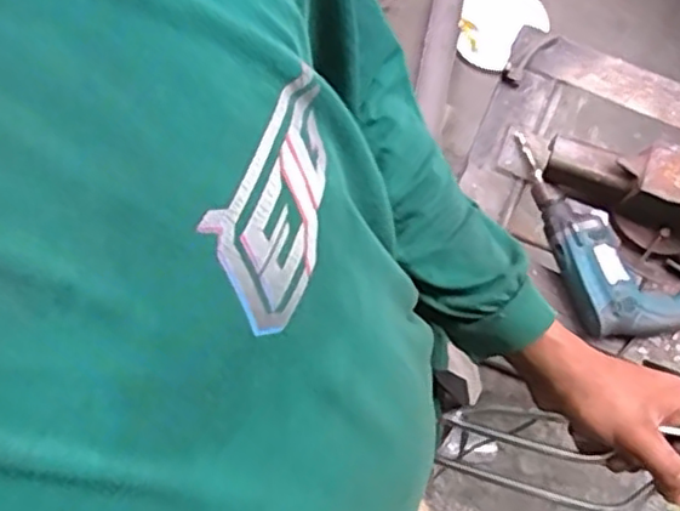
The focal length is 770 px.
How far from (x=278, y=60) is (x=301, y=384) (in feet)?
0.369

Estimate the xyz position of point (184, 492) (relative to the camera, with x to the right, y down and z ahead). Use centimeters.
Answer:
(-4.8, 7.4, 24.4)

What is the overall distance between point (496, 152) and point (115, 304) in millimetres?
1012

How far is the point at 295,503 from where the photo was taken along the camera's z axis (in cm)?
29.5

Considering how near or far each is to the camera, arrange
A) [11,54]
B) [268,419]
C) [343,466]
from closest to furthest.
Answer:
[11,54] < [268,419] < [343,466]

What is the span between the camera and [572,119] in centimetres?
172.0

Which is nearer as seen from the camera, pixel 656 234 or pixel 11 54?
pixel 11 54

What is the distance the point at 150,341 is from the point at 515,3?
5.574 feet

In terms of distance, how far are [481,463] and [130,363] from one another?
1348 mm

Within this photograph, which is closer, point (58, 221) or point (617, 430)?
point (58, 221)

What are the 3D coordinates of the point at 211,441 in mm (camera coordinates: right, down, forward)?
(-41, 60, 250)

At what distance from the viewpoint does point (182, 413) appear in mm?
238

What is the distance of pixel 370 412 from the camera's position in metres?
0.322

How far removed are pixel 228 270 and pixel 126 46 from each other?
2.71 inches

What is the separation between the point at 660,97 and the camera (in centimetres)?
116.6

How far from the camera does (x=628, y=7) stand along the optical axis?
178.9 centimetres

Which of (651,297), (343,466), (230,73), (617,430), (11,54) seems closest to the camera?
(11,54)

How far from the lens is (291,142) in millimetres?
258

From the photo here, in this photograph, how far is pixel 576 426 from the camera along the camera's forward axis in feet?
1.704

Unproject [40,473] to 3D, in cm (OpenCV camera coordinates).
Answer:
(-7.6, 5.6, 20.2)

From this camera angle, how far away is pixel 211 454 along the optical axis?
25.2 cm

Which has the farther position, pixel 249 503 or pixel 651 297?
pixel 651 297

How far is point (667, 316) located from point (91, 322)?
95.6 cm
